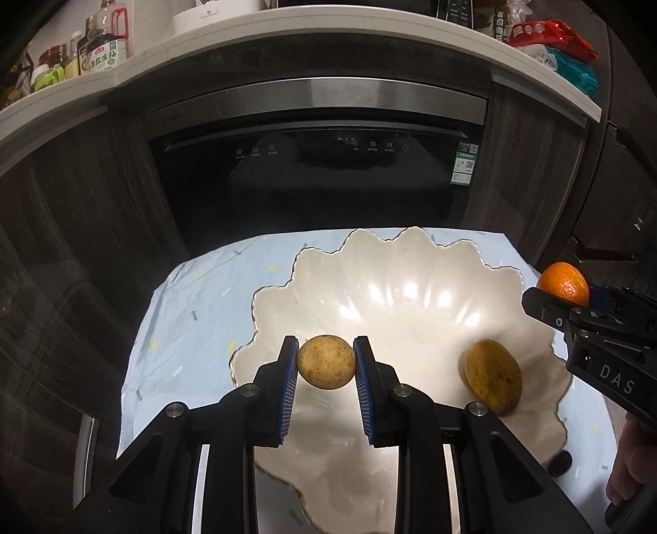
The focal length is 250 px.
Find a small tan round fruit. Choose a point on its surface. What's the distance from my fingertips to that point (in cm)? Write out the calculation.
Where the fingertips would meet: pixel (325, 345), depth ≈ 13.1 cm
Small tan round fruit: pixel (327, 362), depth ≈ 10.1 cm
Forward = object depth - fingertip depth = 10.1 - 13.1 = -3.0 cm
Right of the fingertips ≈ 0.1 cm
Down from the fingertips ≈ -0.1 cm
Distance = √(forward² + right² + down²) = √((-3.0)² + 0.1² + (-0.1)²) = 3.0 cm
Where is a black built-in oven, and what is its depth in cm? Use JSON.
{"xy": [312, 181], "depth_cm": 40.4}
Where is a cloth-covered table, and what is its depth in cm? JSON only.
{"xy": [193, 312], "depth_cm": 26.2}
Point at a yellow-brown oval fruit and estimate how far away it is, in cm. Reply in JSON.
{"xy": [493, 376], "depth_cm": 16.7}
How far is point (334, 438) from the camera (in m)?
0.171
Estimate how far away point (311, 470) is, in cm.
13.5
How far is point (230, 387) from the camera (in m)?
0.205
